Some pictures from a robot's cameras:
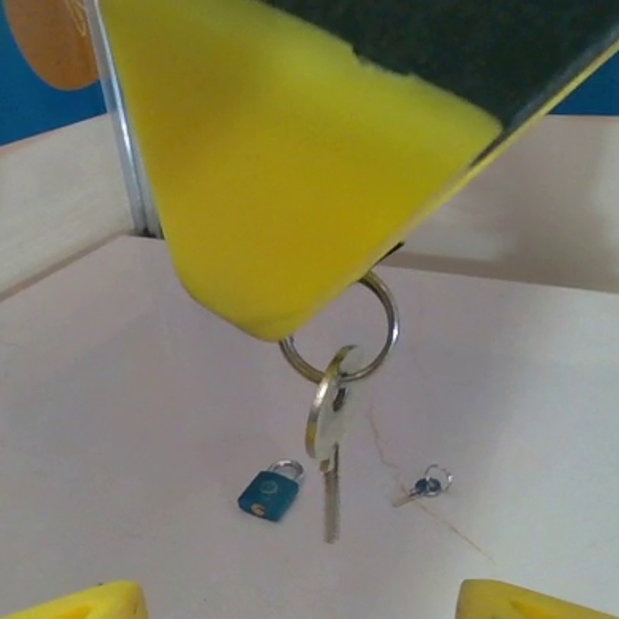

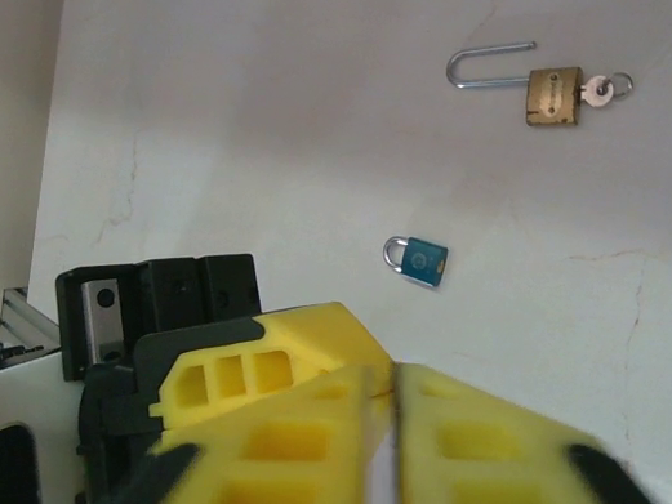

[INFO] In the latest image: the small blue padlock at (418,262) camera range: 0.310 metres.
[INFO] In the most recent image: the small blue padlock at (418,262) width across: 0.025 metres.
